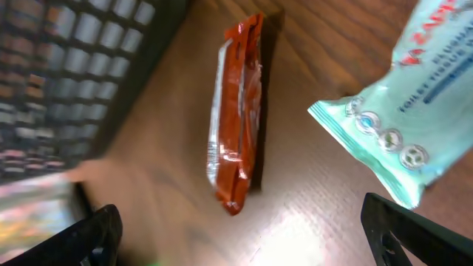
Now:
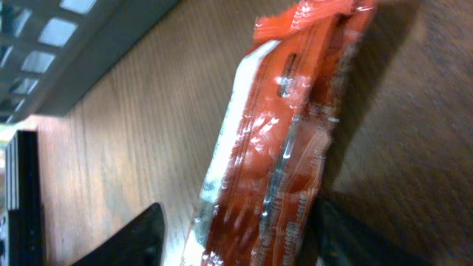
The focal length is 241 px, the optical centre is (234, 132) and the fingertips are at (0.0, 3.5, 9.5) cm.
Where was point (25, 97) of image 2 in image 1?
[86, 141]
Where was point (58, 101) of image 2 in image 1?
[102, 142]
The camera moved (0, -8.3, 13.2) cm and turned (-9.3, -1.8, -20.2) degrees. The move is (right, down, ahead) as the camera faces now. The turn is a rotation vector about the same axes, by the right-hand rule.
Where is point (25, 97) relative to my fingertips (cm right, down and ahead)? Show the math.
Same point in image 1: (86, 141)
Lens distortion: small
With the camera's turn undone = (86, 141) rotated by (9.3, 1.8, 20.2) degrees = (106, 52)
Disparity in x = 106 - 25 = 81 px
Pixels from centre = 106 - 234 = -128 px
Depth = (focal length × move right - pixels from centre × move ahead) / disparity = (241 × 0 - (-128) × 13.2) / 81 = (0 - (-1689.6)) / 81 = 1689.6 / 81 = 20.9 cm
Right of the camera ≈ -18.4 cm
Down from the camera ≈ -3.0 cm
Offset = (right, down, depth) - fingertips = (-18.4, -3.0, 20.9) - (0.0, 3.5, 9.5) = (-18.4, -6.5, 11.4) cm
If I closed now, would that point be between the fingertips? no
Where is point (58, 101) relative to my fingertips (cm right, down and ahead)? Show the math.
Same point in image 1: (102, 142)
Lens distortion: small
With the camera's turn undone = (102, 142) rotated by (9.3, 1.8, 20.2) degrees = (120, 58)
Disparity in x = 120 - 58 = 62 px
Pixels from centre = 120 - 234 = -114 px
Depth = (focal length × move right - pixels from centre × move ahead) / disparity = (241 × 0 - (-114) × 13.2) / 62 = (0 - (-1504.8)) / 62 = 1504.8 / 62 = 24.3 cm
Right of the camera ≈ -18.1 cm
Down from the camera ≈ -3.1 cm
Offset = (right, down, depth) - fingertips = (-18.1, -3.1, 24.3) - (0.0, 3.5, 9.5) = (-18.1, -6.6, 14.8) cm
If I closed now, would that point be between the fingertips? no
